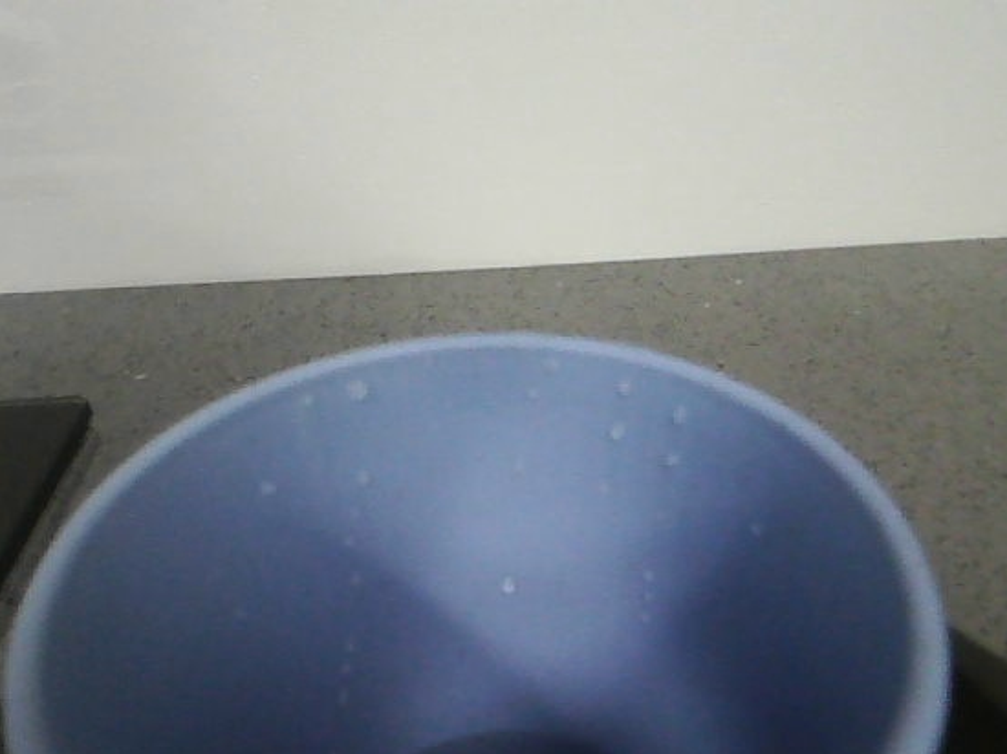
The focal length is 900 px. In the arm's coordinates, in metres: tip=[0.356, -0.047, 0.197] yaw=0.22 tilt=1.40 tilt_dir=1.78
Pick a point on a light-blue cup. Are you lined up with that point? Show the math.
Light-blue cup: at (471, 604)
Going straight down, the gripper lands at: (539, 724)
Gap right in the image ≈ -0.009 m
Gap up in the image ≈ 0.005 m
Image right, in the arm's axes = (cos(yaw), sin(yaw)) = (cos(0.22), sin(0.22)) = (0.976, 0.218)
Image up, in the arm's axes = (-sin(yaw), cos(yaw)) = (-0.218, 0.976)
Move = gap right × image right + gap up × image up = -0.009 × (0.976, 0.218) + 0.005 × (-0.218, 0.976) = (-0.010, 0.003) m
New position = tip + move = (0.356, -0.047) + (-0.010, 0.003) = (0.346, -0.044) m
Length of the move = √((-0.010)² + 0.003²) = 0.010 m
Lined up (within 0.02 m)? 0.010 < 0.02, so yes
